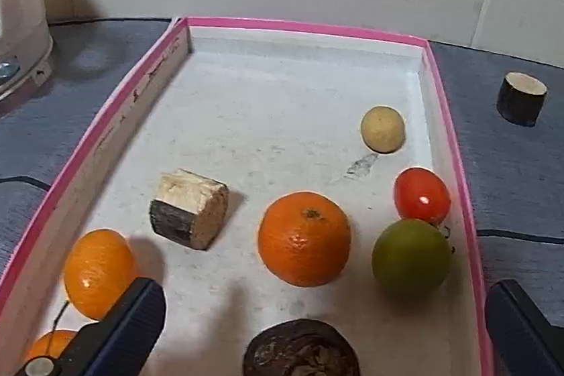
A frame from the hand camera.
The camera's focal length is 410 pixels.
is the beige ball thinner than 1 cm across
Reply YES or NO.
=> NO
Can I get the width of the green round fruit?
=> 3.2 cm
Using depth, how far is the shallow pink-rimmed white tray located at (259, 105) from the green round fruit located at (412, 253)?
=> 15.0 cm
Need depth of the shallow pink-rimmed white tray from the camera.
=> 26.2 cm
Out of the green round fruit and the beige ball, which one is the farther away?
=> the beige ball
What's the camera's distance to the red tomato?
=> 18.8 cm
